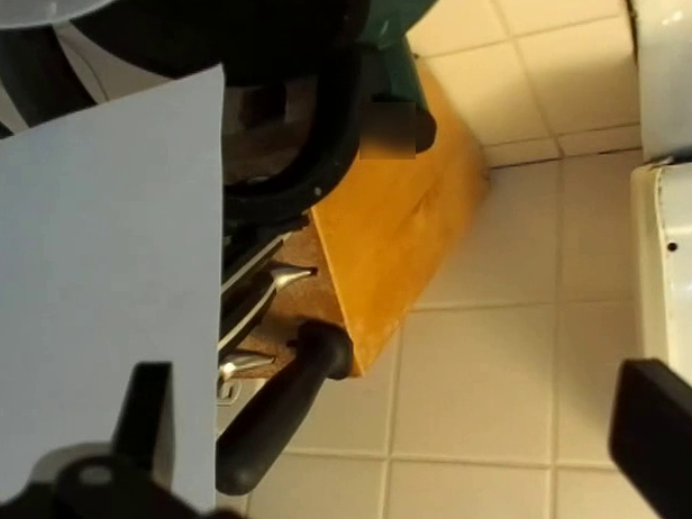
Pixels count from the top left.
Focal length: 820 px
From the camera's point of view, is the spot at pixel [465, 427] or the spot at pixel [175, 162] farther away? -> The farther one is the spot at pixel [465, 427].
Is it the case that the spot at pixel [424, 239] is closer to the camera than the spot at pixel [139, 500]? Yes or no? -> No.
For my depth test, please say which of the spot at pixel [239, 99] and the spot at pixel [419, 333] is the farther object. -> The spot at pixel [419, 333] sits farther back.
Depth to the spot at pixel [346, 6], please. (Unit: centimetres) -> Its depth is about 33.7 cm.
How far off is the spot at pixel [424, 239] from the spot at pixel [419, 333] in centimetres? -> The distance is about 16.2 cm.
Can you measure the spot at pixel [239, 99] to the spot at pixel [346, 6] in centimetres? -> About 10.2 cm apart.
